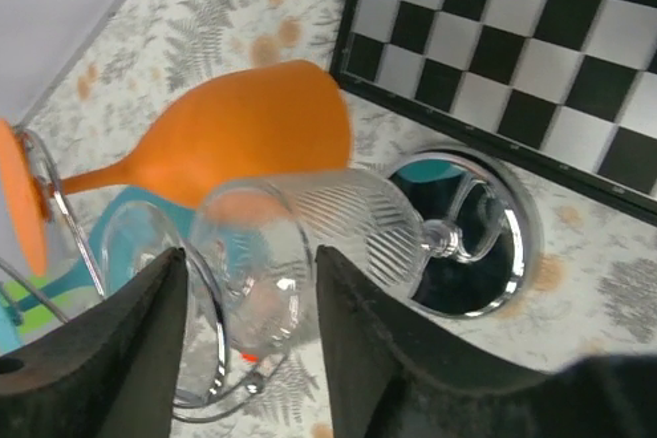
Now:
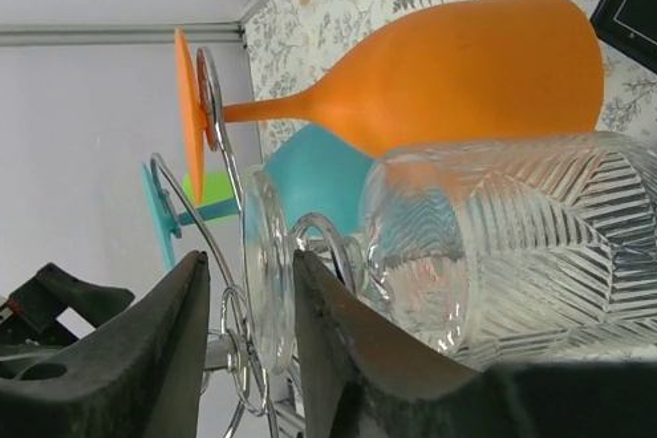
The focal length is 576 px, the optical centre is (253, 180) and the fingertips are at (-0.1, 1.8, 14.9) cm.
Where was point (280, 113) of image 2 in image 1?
[104, 181]
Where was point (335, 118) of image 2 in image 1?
[152, 178]
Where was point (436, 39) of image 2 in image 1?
[223, 103]
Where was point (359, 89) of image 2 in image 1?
[169, 150]
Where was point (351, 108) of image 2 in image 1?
[165, 166]
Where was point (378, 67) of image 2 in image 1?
[182, 130]
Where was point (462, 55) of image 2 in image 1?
[245, 113]
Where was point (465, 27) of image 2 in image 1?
[243, 91]
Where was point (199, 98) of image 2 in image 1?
[30, 174]
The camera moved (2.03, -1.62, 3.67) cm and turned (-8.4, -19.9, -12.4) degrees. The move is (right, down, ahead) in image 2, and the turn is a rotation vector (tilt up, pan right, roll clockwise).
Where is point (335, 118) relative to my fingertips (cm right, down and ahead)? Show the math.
Same point in image 1: (152, 178)
Lens distortion: small
Corrected for the turn = (152, 178) rotated by (8.4, 19.9, 12.4) degrees = (365, 93)
Parallax in x = 365 − 335 = 30 px
Pixels from centre = 365 − 253 = 112 px
Depth = (focal length × move right − pixels from centre × move ahead) ÷ parallax = (576 × 2.03 − 112 × 3.67) ÷ 30 = (1169.28 − 411.04) ÷ 30 = 758.24 ÷ 30 = 25.3 cm
Right of the camera = (x − centre x) × depth ÷ focal length = (335 − 253) × 25.3 ÷ 576 = 3.6 cm
Down from the camera = (y − centre y) × depth ÷ focal length = (118 − 180) × 25.3 ÷ 576 = -2.7 cm
From the fingertips = (right, down, depth) − fingertips = (3.6, -2.7, 25.3) − (-0.1, 1.8, 14.9) = (3.7, -4.5, 10.4) cm
Is that point where the fingertips would close? no
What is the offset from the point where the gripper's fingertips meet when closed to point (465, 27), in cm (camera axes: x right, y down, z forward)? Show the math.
Same point in image 1: (243, 91)
Lens distortion: small, but the parallax is too slight for a reliable depth
Depth ≈ 23.9 cm
Right of the camera = (x − centre x) × depth ÷ focal length = (465 − 253) × 23.9 ÷ 576 = 8.8 cm
Down from the camera = (y − centre y) × depth ÷ focal length = (27 − 180) × 23.9 ÷ 576 = -6.3 cm
From the fingertips = (right, down, depth) − fingertips = (8.8, -6.3, 23.9) − (-0.1, 1.8, 14.9) = (8.9, -8.1, 9.0) cm
Is that point where the fingertips would close? no
